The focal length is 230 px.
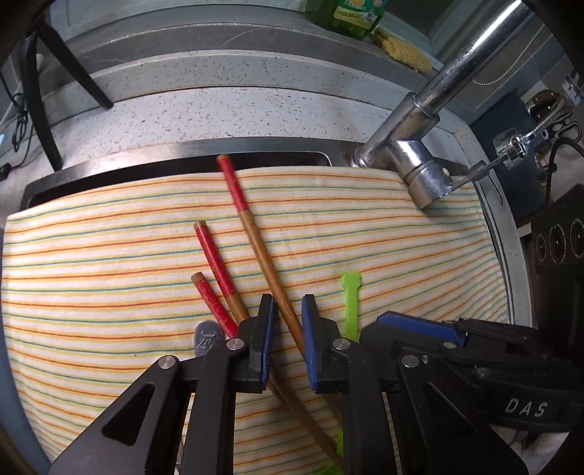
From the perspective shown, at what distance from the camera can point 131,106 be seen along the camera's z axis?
17.6 centimetres

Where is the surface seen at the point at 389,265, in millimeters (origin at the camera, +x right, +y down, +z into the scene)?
(73, 16, 151)

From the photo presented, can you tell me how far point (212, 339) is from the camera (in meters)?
0.11

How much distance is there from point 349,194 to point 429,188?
0.07 m

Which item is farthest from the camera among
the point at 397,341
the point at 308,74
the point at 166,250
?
the point at 308,74

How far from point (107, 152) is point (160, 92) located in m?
0.10

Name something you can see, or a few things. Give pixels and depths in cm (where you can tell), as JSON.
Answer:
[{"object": "green soap bottle", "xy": [347, 14]}, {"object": "steel sink", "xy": [145, 164], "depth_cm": 16.0}, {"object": "longest stick", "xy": [255, 238], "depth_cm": 12.9}, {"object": "yellow sponge", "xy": [401, 50]}, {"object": "striped cloth", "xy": [109, 274], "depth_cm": 10.1}, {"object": "chrome faucet", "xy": [419, 164], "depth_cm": 15.9}]

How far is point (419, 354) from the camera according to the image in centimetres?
8.3

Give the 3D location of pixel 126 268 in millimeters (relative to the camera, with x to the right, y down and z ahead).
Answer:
(-94, 15, 106)

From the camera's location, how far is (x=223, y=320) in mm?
112

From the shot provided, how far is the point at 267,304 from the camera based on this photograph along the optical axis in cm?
11.1

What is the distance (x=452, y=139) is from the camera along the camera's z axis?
0.35 m

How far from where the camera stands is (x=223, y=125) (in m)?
0.20

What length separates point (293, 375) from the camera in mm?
113

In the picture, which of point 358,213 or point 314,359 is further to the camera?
point 358,213

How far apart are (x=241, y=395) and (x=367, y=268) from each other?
0.368 feet

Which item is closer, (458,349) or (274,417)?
(458,349)

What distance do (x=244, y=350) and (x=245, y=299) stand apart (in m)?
0.04
